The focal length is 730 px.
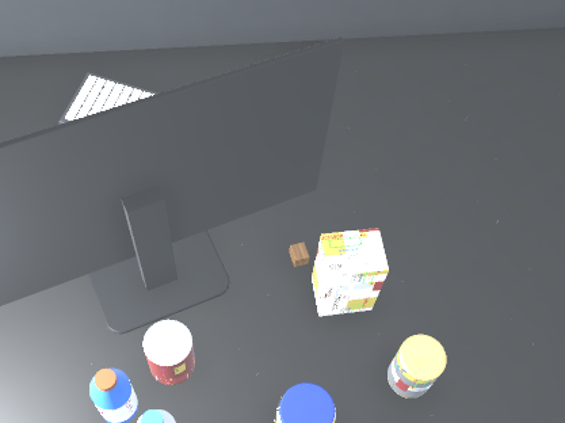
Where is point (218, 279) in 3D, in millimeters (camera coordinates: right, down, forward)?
(-111, 119, 1272)

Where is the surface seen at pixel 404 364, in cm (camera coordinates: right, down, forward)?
(18.7, 23.4, 111.1)

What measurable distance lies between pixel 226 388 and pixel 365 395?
0.747ft

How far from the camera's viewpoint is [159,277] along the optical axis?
122.9 cm

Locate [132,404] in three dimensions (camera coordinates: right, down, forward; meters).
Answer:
(-0.230, 0.295, 1.112)

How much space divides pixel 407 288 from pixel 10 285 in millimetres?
659

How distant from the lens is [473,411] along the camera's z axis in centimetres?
119.1

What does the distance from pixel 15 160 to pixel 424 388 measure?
0.696m

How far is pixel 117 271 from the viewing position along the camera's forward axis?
1.268 meters

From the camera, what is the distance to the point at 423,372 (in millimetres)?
1106

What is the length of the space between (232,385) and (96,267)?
0.951 ft

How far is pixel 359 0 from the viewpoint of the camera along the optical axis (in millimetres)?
1488

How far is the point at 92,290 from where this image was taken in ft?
4.130

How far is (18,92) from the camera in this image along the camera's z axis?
4.780 ft

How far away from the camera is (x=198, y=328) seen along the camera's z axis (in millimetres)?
1236

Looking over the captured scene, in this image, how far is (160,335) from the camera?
43.75 inches
